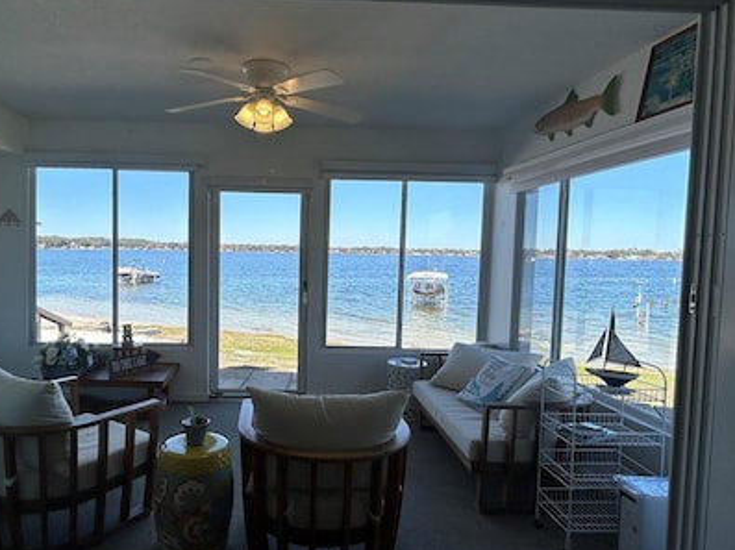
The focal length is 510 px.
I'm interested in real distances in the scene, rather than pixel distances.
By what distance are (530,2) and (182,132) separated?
11.7 feet

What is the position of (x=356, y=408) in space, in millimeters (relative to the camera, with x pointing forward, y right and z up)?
(2049, -57, -534)

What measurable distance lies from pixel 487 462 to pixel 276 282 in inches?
101

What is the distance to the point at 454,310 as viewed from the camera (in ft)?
16.6

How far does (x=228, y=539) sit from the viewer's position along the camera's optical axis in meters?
2.42

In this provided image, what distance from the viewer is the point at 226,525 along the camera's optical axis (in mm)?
2218

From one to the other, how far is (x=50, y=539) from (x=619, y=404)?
3211 millimetres

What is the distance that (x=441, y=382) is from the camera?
4.16 meters

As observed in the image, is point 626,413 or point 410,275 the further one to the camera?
point 410,275

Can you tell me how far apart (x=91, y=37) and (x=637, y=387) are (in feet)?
11.9

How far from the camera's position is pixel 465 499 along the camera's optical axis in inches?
122

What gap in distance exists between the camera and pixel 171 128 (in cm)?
438

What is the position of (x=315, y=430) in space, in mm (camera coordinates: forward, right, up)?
(2008, -216, -618)

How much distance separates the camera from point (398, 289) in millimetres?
4958

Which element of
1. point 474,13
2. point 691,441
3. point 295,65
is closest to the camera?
point 691,441

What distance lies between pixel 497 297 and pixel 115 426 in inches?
138

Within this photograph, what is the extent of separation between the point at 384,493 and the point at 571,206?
2.58m

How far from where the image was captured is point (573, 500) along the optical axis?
2.82 metres

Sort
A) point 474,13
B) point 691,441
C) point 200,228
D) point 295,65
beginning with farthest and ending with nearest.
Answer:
1. point 200,228
2. point 295,65
3. point 474,13
4. point 691,441

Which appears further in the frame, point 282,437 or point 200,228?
point 200,228

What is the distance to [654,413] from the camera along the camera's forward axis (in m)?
3.07

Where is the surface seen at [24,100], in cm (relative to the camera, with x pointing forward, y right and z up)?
(366, -269, 137)

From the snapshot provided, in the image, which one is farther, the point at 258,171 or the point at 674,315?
the point at 258,171
